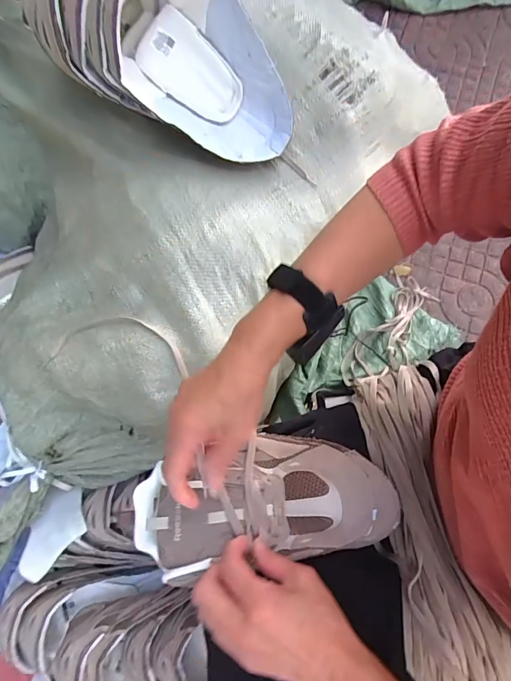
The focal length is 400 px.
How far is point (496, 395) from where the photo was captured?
0.761 feet

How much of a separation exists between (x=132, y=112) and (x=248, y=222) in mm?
205

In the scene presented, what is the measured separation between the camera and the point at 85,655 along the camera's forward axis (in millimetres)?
573

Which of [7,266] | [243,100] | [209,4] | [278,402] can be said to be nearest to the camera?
[209,4]

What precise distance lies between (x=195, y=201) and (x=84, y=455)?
1.271ft

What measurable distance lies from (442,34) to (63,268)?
1253 mm

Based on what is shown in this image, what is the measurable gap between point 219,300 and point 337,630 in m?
0.388

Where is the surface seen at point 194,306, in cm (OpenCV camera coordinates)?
(-7.5, -4.2, 53.5)

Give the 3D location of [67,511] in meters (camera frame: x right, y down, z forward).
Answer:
(-0.282, 0.265, 0.641)

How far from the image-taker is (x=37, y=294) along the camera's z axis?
58.1 centimetres

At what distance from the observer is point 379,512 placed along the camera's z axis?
365 millimetres

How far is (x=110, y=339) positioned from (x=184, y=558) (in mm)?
276

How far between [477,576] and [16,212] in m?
0.956

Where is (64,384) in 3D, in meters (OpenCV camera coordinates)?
(-0.236, 0.059, 0.537)

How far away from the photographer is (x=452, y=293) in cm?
87.0

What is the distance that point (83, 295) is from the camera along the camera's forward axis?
0.569 meters

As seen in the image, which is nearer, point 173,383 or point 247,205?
point 173,383

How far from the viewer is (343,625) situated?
290mm

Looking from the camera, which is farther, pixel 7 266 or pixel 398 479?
pixel 7 266

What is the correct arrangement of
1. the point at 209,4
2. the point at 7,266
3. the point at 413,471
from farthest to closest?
the point at 7,266
the point at 209,4
the point at 413,471

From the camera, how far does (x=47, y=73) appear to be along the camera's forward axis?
60.9cm

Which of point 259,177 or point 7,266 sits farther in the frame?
point 7,266

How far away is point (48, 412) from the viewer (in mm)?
579
